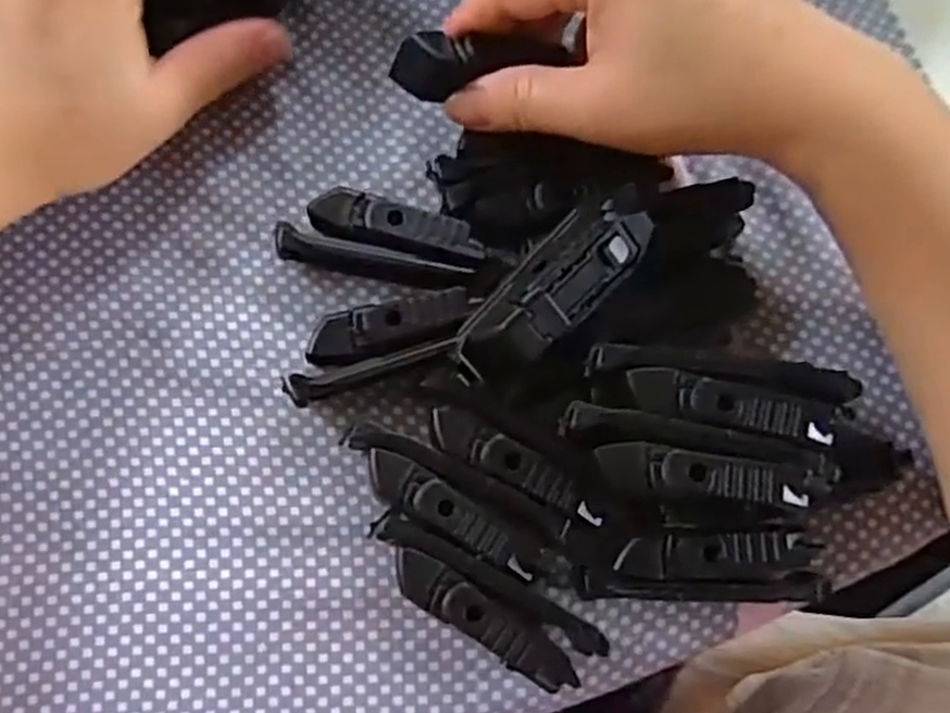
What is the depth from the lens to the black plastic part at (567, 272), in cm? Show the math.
Edge pixels: (642, 196), (474, 376)
Actual span across the view: about 7.5 cm
Span in the image = sqrt((642 - 474)^2 + (376 - 196)^2) = 246 px
Focal length: about 830 px
Distance from the camera = focal length * actual span / span in the image = 830 * 7.5 / 246 = 25.3 cm
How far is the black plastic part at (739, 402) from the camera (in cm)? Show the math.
Edge pixels: (588, 367), (856, 412)
Actual span across the view: about 8.1 cm
Span in the image = sqrt((856 - 588)^2 + (412 - 367)^2) = 272 px
Distance from the camera = focal length * actual span / span in the image = 830 * 8.1 / 272 = 24.7 cm
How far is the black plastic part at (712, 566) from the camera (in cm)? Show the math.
Edge pixels: (577, 567), (817, 567)
Actual span across the view: about 7.7 cm
Span in the image = 817 - 577 = 240 px
Distance from the camera = focal length * actual span / span in the image = 830 * 7.7 / 240 = 26.6 cm
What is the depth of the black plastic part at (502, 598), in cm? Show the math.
Edge pixels: (385, 517), (604, 657)
Actual span across the view: about 8.2 cm
Span in the image = sqrt((604 - 385)^2 + (657 - 517)^2) = 260 px
Distance from the camera = focal length * actual span / span in the image = 830 * 8.2 / 260 = 26.2 cm
